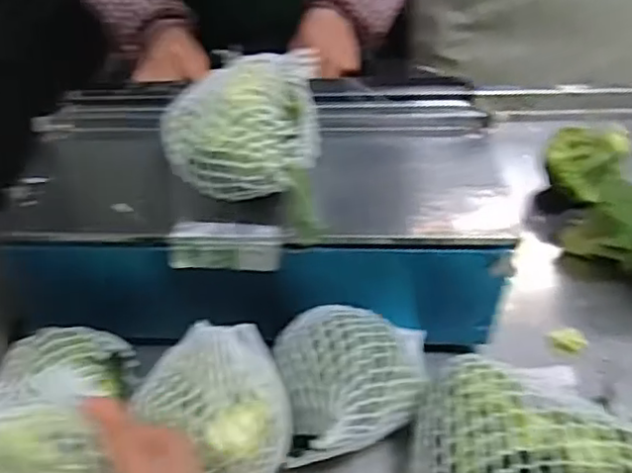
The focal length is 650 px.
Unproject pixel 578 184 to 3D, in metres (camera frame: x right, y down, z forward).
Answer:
(0.328, -0.067, 0.881)

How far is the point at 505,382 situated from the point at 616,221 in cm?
33.9

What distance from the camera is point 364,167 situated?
2.478 ft

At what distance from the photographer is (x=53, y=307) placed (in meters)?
0.679

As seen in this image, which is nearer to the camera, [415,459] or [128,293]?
[415,459]

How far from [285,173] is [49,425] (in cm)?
29.7

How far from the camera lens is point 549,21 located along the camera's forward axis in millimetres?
1783

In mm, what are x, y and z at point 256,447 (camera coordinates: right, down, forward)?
(-48, 165, 508)

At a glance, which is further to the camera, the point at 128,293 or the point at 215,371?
the point at 128,293

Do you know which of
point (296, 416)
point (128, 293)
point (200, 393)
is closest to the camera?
point (200, 393)

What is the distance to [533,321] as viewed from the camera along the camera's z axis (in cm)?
79.9

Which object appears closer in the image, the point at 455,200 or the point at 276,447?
the point at 276,447

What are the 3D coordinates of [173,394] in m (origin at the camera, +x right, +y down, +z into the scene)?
(-0.120, 0.132, 0.537)

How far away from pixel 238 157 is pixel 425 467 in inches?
12.26

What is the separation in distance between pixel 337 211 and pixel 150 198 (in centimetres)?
21.5

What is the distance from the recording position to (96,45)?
3.578 feet

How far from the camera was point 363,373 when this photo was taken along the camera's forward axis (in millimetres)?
563

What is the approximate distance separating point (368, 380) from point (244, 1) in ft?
1.936

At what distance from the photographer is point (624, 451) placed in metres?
0.559

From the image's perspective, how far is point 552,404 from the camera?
0.568 m

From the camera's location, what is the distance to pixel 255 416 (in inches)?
20.26

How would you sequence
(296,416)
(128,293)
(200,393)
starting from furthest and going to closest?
(128,293) → (296,416) → (200,393)

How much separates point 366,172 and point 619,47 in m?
1.294
